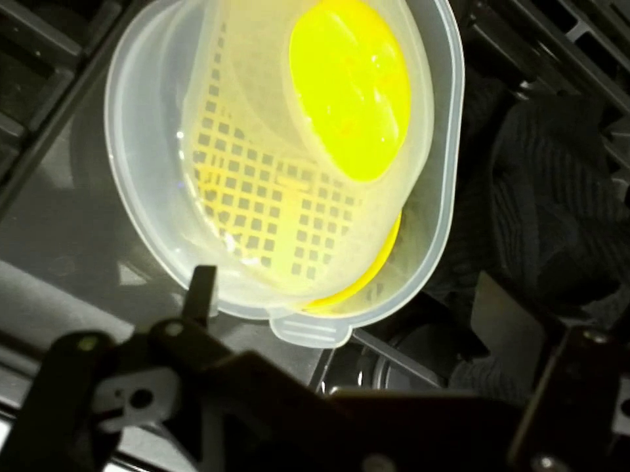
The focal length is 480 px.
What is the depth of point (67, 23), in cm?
30.3
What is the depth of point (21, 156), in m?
0.271
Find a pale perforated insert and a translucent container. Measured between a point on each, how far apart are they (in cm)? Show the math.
Pale perforated insert: pixel (279, 212), depth ≈ 22.4 cm
Translucent container: pixel (327, 231), depth ≈ 23.3 cm
Offset in the image plane ≈ 2.5 cm
Depth offset = 23.3 - 22.4 = 0.9 cm
Distance = sqrt(offset in the image plane^2 + depth offset^2) = sqrt(2.5^2 + 0.9^2) = 2.7 cm
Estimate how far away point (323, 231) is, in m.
0.233
